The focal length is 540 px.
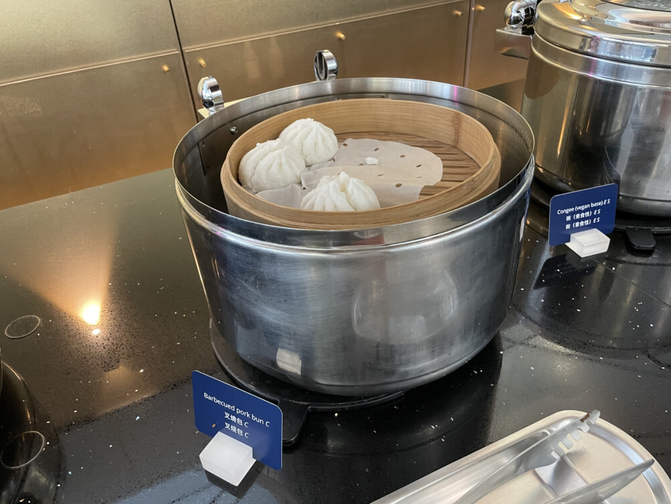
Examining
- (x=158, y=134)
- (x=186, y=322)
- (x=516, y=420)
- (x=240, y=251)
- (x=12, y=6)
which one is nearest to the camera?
(x=240, y=251)

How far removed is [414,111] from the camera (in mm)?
715

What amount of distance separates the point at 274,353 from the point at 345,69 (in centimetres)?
211

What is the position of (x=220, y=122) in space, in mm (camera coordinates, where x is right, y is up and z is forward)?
(-146, 165, 686)

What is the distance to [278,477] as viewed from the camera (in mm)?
563

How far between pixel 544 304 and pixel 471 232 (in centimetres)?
34

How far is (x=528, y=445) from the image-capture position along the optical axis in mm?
567

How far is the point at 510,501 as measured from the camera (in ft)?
1.73

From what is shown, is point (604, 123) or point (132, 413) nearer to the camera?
point (132, 413)

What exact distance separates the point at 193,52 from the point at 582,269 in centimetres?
179

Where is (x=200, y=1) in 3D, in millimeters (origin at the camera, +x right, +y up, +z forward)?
(-507, 941, 2027)

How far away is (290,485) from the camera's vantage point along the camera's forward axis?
0.56 m

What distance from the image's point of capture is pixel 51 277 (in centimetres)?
85

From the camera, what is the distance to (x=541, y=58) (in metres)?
0.86

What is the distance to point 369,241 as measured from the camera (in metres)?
0.46

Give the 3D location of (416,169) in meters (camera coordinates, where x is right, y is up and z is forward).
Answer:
(0.10, 0.10, 0.66)

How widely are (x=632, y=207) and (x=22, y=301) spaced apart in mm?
958

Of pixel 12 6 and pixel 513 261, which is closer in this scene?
pixel 513 261

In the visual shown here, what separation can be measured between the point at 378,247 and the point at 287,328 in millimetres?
128

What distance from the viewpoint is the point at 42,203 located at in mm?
1047

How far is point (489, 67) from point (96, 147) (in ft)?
6.56

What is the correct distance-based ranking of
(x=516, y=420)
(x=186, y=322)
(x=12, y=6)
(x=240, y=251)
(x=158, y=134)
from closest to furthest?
(x=240, y=251) < (x=516, y=420) < (x=186, y=322) < (x=12, y=6) < (x=158, y=134)

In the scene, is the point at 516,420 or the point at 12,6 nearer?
the point at 516,420
